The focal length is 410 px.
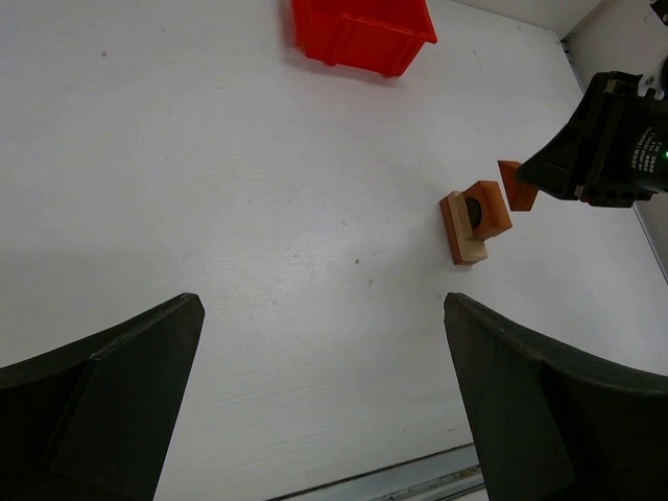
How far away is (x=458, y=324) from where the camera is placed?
13.4 centimetres

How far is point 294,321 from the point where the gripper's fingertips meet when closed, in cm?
25.6

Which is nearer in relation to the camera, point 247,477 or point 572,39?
point 247,477

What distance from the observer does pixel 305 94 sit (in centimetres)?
50.7

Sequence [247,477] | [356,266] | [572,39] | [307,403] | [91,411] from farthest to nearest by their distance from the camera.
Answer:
[572,39], [356,266], [307,403], [247,477], [91,411]

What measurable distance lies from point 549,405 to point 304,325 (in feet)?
1.10

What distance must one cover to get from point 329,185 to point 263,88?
0.14m

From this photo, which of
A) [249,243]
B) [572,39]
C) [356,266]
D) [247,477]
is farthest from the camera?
[572,39]

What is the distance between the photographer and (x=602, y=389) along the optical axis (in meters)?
0.06

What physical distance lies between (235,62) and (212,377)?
361 mm

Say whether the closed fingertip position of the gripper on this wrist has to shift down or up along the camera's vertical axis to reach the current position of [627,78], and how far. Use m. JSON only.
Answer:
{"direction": "up", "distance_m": 0.146}

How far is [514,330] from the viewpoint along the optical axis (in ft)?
0.34

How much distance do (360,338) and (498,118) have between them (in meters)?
0.45

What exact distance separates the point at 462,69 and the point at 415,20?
15.0 centimetres

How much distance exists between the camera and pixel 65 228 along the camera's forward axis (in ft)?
1.14

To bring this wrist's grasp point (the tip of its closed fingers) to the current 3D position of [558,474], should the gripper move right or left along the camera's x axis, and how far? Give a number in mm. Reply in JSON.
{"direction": "right", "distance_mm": 47}

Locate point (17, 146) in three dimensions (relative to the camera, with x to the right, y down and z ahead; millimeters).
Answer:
(-282, -97, 356)

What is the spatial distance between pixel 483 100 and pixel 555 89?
20.8 centimetres

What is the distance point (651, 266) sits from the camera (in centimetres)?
66.7

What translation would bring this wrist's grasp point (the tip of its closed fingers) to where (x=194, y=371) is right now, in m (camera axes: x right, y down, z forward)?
(-0.116, 0.082, 0.199)

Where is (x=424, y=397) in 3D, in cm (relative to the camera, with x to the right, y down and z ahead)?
(9.1, 14.6, 42.3)

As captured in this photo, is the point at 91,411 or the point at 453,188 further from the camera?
the point at 453,188

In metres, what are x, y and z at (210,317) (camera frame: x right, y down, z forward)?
(-0.115, 0.055, 0.369)

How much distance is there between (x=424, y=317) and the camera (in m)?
0.46

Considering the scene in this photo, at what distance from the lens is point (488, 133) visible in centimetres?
62.3

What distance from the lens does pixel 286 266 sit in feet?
1.36

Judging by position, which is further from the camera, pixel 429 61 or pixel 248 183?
pixel 429 61
